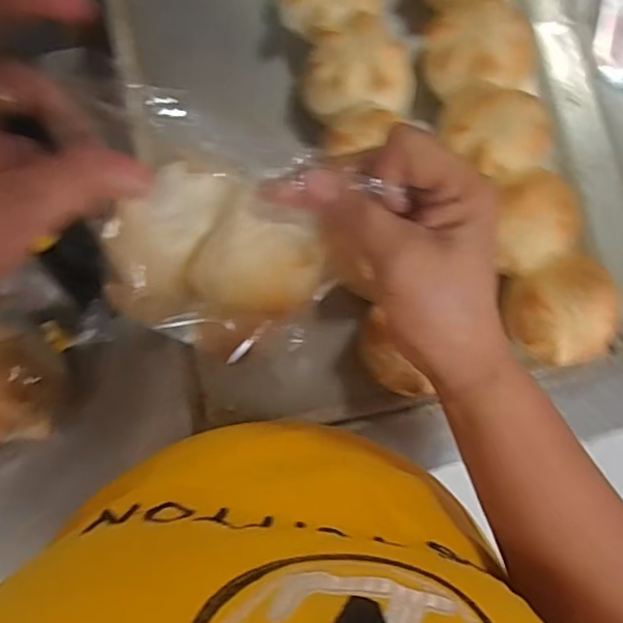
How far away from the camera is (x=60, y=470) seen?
51.9cm

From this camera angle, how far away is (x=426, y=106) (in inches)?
18.38

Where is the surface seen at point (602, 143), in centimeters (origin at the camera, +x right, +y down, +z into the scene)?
(23.8, -13.7, 48.3)

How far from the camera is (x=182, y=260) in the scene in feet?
0.980

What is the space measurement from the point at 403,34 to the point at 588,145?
174 mm

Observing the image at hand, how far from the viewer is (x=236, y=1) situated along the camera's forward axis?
0.471 metres

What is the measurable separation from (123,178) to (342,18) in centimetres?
27.3

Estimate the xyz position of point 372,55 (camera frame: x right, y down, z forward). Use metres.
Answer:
(0.045, -0.188, 0.434)

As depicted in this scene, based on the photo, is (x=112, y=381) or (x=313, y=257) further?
(x=112, y=381)

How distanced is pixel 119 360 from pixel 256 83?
260 mm

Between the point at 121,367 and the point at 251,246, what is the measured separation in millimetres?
285

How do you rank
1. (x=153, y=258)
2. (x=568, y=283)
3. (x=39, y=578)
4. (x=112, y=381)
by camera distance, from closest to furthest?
(x=39, y=578) → (x=153, y=258) → (x=568, y=283) → (x=112, y=381)

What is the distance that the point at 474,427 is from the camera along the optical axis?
0.888 feet

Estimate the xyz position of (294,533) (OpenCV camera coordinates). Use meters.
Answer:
(-0.007, 0.090, 0.240)

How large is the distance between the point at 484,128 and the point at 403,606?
339 millimetres

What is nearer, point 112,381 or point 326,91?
point 326,91

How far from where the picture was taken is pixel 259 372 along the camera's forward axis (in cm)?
44.3

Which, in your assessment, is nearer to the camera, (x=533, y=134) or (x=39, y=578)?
(x=39, y=578)

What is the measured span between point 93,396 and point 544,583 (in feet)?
1.290

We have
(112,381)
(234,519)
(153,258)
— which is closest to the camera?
(234,519)

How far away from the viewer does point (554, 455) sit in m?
0.263

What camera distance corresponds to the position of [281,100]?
1.514 feet

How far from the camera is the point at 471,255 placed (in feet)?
0.820
